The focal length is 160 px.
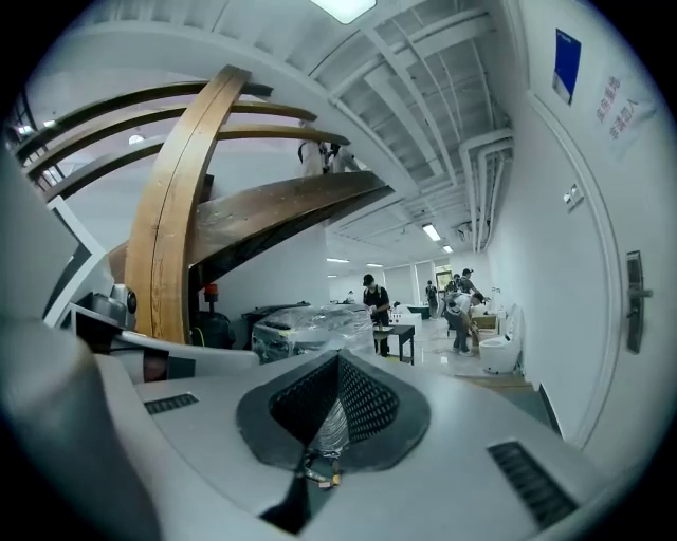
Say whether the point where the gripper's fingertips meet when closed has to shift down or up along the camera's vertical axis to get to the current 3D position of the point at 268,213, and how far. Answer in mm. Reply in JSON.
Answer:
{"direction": "up", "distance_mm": 298}

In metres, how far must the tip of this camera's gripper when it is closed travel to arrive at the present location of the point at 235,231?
0.59

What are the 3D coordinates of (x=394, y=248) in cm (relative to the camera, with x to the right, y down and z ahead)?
(152.9, -62.2, 416.7)

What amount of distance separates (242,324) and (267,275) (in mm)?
632

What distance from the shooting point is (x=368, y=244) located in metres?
3.98

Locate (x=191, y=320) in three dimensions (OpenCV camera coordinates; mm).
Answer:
(-818, 276, 695)

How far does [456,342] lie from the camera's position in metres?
2.49

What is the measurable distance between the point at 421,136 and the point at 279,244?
189.7 cm

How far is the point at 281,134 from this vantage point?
0.64 meters

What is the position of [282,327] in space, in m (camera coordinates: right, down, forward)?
(-0.261, 0.265, 0.722)

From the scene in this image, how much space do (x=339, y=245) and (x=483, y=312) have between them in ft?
11.97

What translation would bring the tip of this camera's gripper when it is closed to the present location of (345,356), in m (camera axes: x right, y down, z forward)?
(0.012, 0.002, -0.010)

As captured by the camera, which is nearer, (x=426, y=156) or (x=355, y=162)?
(x=426, y=156)

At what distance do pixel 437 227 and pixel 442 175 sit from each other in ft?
6.71

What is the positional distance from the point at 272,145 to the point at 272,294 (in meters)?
2.27

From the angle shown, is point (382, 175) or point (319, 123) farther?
point (382, 175)

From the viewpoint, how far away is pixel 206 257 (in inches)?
17.77

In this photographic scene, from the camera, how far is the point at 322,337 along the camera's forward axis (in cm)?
69.2

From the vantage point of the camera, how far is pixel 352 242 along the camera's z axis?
12.736 feet

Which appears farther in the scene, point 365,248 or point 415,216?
point 365,248

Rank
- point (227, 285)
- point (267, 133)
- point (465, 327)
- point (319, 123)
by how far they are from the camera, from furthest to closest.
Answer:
point (465, 327) → point (227, 285) → point (319, 123) → point (267, 133)

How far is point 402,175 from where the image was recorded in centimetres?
147.7

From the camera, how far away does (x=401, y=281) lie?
465.9 cm

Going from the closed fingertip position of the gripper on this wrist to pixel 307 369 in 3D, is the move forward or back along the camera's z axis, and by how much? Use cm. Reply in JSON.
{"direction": "back", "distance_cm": 2.8}

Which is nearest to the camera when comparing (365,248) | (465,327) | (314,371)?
(314,371)

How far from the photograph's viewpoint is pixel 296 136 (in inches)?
28.03

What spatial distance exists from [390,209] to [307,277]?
158.3 centimetres
